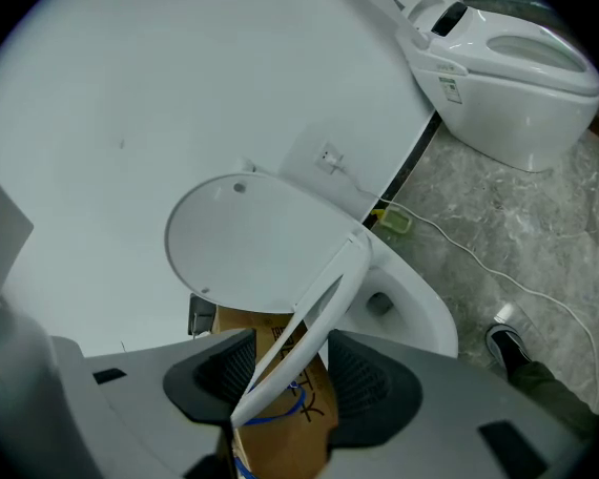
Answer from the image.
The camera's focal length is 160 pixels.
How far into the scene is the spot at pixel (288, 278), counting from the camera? 16.7in
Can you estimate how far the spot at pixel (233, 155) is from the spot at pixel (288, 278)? 15.3in
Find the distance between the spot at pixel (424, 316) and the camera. 11.4in
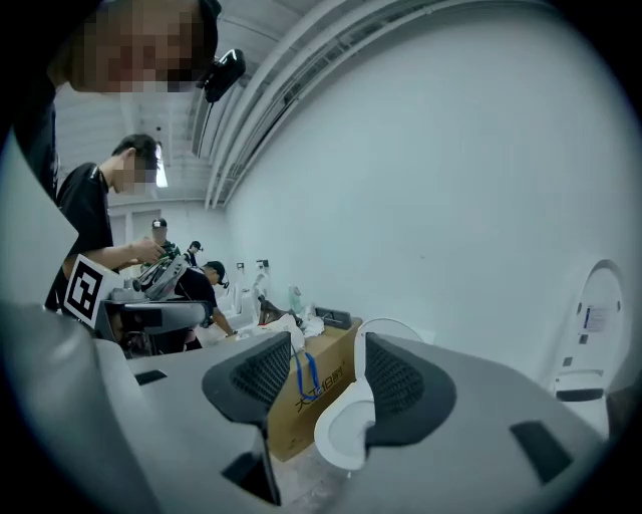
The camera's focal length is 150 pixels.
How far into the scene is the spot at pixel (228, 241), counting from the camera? 147.7in
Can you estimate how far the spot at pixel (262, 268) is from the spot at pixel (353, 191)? 65.3in
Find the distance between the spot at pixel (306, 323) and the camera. 37.2in
